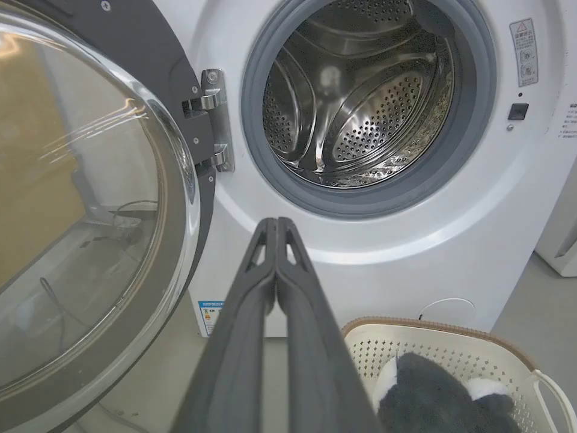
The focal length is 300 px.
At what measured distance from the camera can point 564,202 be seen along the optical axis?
73.9cm

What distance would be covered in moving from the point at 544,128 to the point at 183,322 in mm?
773

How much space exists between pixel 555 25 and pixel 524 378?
0.48 metres

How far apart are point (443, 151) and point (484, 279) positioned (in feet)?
0.85

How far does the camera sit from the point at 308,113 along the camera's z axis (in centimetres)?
75.7

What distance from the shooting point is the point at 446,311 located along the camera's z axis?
0.57 metres

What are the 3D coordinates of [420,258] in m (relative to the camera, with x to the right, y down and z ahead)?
(0.221, 0.071, 0.499)

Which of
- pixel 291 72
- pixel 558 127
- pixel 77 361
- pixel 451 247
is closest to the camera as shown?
pixel 77 361

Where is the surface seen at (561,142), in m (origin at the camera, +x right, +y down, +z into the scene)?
(0.373, -0.101, 0.390)

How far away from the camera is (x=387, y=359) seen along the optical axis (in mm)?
529

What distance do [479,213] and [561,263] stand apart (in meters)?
0.53

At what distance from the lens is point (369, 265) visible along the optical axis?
508 millimetres

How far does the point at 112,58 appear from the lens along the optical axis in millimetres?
237

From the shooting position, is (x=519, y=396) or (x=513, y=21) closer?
(x=513, y=21)

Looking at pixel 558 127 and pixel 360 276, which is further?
pixel 360 276

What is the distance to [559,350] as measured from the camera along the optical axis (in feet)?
1.98

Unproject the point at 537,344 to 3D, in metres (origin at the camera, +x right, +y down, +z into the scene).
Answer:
(0.532, 0.274, 0.620)

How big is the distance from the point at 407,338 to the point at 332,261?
0.606 feet

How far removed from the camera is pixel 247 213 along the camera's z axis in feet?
1.57

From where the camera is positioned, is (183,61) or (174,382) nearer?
(183,61)

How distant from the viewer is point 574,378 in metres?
0.55

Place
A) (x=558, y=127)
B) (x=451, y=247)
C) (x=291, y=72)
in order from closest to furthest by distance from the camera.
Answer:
1. (x=558, y=127)
2. (x=451, y=247)
3. (x=291, y=72)

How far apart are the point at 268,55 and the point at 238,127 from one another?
0.10 m
